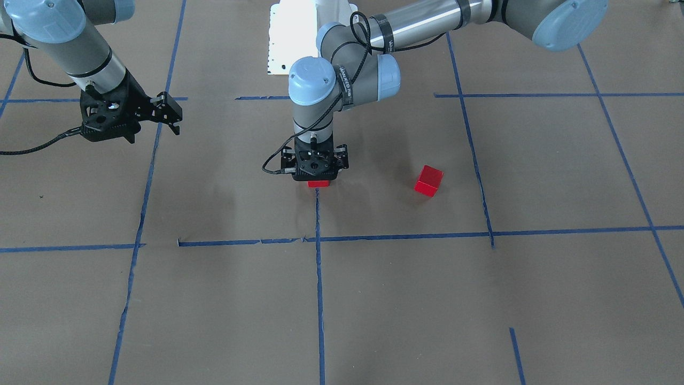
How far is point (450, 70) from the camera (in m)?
1.057
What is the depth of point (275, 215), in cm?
85.5
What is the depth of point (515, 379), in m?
0.729
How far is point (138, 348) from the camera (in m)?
0.729
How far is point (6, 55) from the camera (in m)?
1.005
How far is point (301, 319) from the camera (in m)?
0.764
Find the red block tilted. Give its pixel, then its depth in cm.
(428, 183), 84.9 cm
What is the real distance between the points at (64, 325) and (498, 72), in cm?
122.4
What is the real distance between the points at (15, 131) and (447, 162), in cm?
108.1
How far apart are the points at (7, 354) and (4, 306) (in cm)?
9.7
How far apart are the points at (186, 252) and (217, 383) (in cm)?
27.6
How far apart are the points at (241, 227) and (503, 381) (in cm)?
63.3
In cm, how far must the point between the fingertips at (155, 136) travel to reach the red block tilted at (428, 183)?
59.4
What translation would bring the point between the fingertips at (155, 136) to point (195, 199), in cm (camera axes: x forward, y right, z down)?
10.6, 4.0, 13.1
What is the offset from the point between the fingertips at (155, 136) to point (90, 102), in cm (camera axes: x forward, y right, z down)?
-17.3, -1.5, -2.5
